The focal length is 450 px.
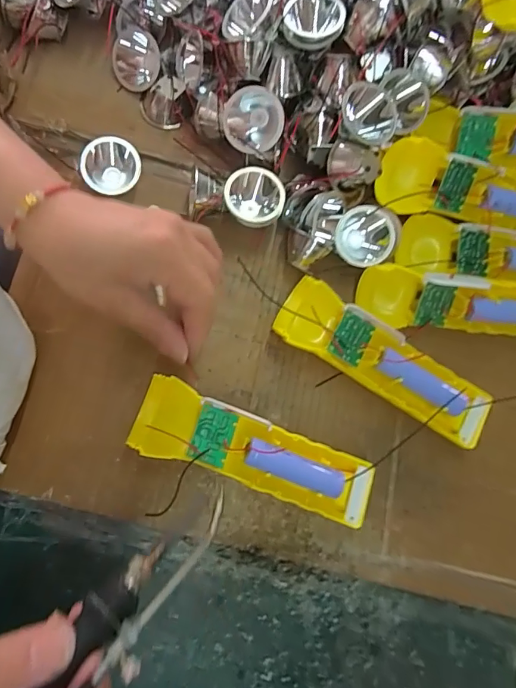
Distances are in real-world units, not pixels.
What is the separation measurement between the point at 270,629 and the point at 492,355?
0.830 ft

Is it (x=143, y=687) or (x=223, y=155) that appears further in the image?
(x=223, y=155)

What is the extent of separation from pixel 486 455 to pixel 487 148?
219 mm

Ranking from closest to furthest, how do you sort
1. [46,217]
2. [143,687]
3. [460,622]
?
1. [46,217]
2. [143,687]
3. [460,622]

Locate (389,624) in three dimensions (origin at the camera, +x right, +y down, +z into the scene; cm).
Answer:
(8.0, 17.6, 31.8)

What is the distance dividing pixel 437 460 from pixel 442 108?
255mm

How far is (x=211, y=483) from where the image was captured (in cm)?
31.2

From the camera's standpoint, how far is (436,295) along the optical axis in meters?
0.33

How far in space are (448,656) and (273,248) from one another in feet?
0.96

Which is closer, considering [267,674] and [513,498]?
[267,674]

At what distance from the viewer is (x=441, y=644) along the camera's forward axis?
31.9 centimetres

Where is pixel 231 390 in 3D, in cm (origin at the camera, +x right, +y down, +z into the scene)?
(-2.2, 3.0, 32.9)

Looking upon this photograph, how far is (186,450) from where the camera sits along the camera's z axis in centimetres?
29.0

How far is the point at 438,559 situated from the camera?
32.5cm

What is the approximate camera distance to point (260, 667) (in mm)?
302

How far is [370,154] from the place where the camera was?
31.5 cm

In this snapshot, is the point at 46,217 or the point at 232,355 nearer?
the point at 46,217

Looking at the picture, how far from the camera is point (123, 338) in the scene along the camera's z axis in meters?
0.32

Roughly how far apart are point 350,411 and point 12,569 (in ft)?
0.82

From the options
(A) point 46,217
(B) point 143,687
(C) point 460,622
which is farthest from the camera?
(C) point 460,622

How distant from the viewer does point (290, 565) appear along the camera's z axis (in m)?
0.31

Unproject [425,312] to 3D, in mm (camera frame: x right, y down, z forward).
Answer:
(118, -27, 339)

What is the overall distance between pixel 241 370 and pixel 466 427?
0.16 m
